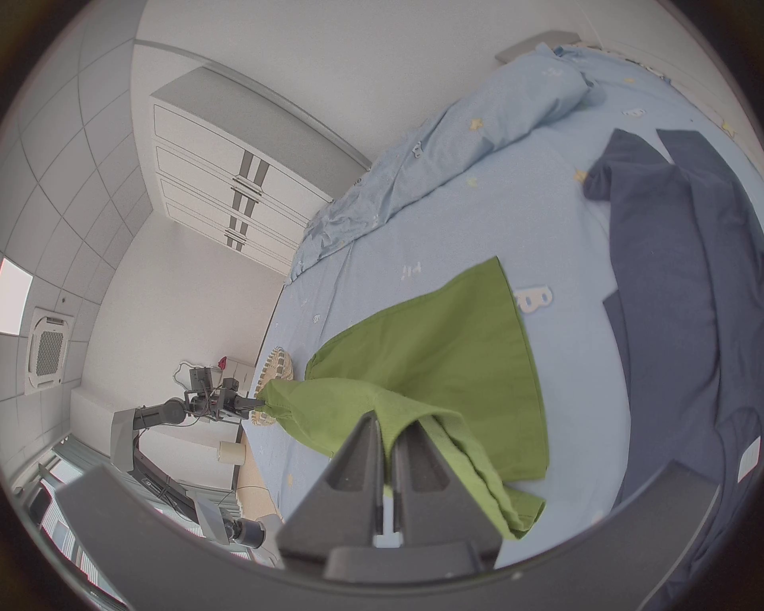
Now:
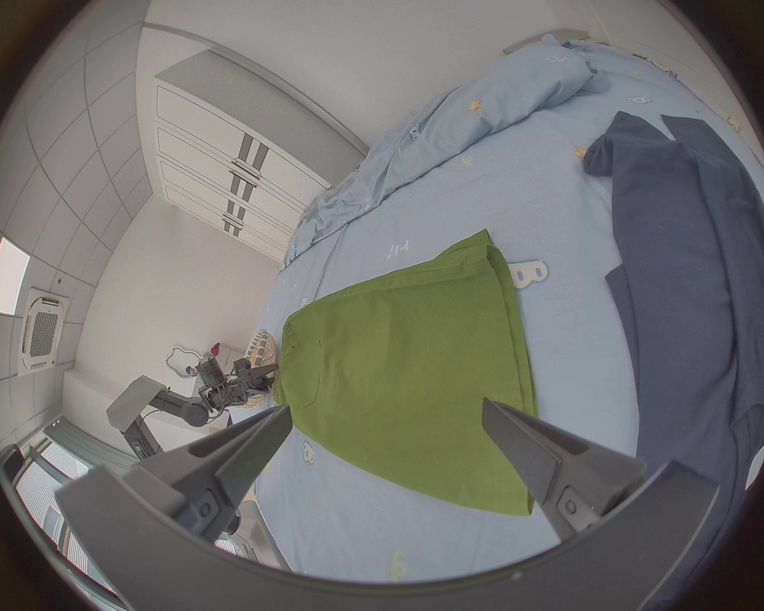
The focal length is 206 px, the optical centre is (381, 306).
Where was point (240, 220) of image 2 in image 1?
[243, 235]
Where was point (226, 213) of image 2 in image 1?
[229, 229]
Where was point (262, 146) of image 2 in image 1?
[262, 162]
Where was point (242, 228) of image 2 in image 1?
[245, 242]
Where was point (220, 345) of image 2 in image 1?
[227, 359]
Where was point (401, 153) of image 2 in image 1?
[405, 172]
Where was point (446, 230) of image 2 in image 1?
[456, 253]
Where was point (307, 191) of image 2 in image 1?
[309, 206]
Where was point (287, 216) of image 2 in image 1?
[290, 230]
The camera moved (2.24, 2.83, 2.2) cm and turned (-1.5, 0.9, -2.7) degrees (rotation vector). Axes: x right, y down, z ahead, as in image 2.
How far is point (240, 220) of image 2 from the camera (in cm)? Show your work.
Match in image 1: (243, 235)
Lens distortion: too large to triangulate
Estimated depth ≈ 171.2 cm
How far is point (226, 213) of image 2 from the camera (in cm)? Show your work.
Match in image 1: (229, 229)
Lens distortion: too large to triangulate
Estimated depth ≈ 164.4 cm
